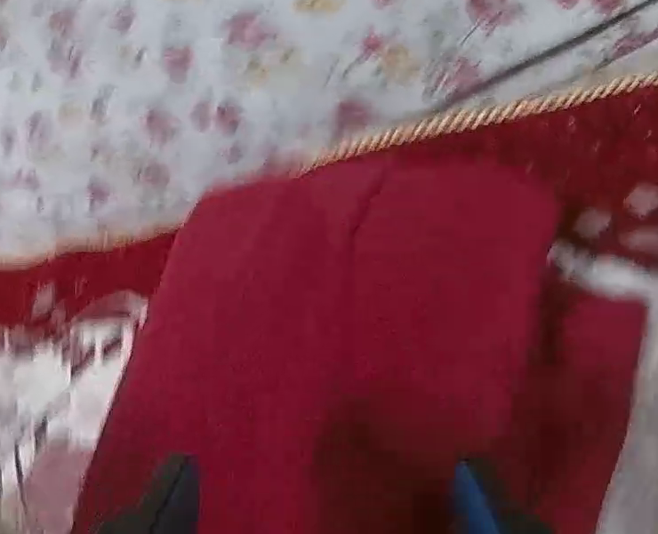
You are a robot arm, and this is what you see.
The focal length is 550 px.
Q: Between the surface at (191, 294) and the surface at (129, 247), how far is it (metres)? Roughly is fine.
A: 0.28 metres
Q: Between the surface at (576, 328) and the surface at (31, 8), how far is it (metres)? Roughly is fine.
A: 0.48 metres
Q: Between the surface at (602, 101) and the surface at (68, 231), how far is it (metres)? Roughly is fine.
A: 0.49 metres
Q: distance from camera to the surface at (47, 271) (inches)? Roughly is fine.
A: 21 inches
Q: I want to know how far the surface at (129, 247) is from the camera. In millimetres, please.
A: 475 millimetres
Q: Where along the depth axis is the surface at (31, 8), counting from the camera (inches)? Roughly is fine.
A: 16 inches
